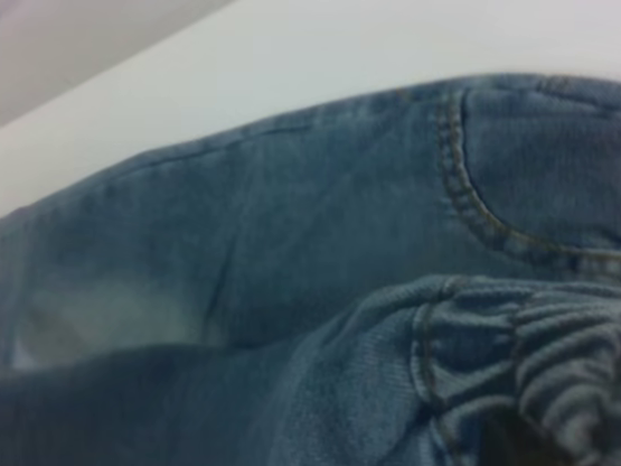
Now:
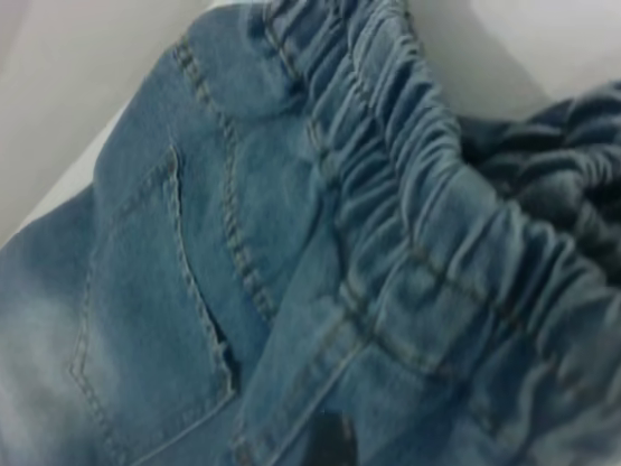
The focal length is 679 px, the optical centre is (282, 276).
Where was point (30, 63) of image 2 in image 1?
out of view
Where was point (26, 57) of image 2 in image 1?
out of view
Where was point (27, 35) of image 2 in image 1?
out of view
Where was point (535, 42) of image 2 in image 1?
out of view
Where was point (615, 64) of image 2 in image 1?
out of view
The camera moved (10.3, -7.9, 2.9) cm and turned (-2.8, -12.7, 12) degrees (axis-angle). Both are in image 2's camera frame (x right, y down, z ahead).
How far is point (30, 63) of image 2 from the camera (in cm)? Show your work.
Same point in image 1: out of view, so can't triangulate
Estimated depth ≈ 42.6 cm
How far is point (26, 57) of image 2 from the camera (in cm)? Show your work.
Same point in image 1: out of view, so can't triangulate
Estimated depth ≈ 42.3 cm
